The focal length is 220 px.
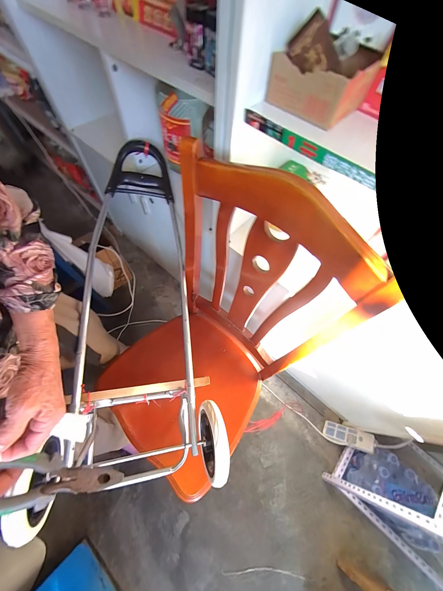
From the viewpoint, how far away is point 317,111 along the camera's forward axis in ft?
1.196

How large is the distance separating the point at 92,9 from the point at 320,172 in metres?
0.910

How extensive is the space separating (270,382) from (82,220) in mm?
1887

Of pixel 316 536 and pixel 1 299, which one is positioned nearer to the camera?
pixel 1 299

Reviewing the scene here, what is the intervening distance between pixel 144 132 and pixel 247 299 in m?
1.005

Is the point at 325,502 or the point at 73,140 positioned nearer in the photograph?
the point at 325,502

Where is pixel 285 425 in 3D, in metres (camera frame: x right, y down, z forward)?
(0.292, 0.598, 1.006)

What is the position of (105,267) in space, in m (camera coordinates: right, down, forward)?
(-0.560, -0.137, 1.045)

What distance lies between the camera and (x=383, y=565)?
2.719 feet

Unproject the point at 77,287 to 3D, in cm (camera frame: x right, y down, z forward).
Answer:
(-58.6, -3.5, 88.2)

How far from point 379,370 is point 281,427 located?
52.8 cm

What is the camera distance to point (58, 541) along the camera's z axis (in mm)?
795

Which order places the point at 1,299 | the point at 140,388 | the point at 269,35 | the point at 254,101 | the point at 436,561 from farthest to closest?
the point at 436,561 → the point at 140,388 → the point at 254,101 → the point at 269,35 → the point at 1,299

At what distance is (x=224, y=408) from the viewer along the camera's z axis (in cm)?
66.6

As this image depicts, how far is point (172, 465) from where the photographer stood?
56.2cm

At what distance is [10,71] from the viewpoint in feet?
4.079

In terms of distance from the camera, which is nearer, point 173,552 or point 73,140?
point 173,552

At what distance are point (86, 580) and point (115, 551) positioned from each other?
150 mm

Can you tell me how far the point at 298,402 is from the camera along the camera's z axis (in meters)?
1.063

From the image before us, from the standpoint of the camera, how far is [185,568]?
0.790 metres

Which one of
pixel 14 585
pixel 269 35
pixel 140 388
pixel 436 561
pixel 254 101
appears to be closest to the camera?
pixel 269 35

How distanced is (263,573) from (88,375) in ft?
3.111

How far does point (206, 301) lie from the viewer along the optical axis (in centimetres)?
72.7
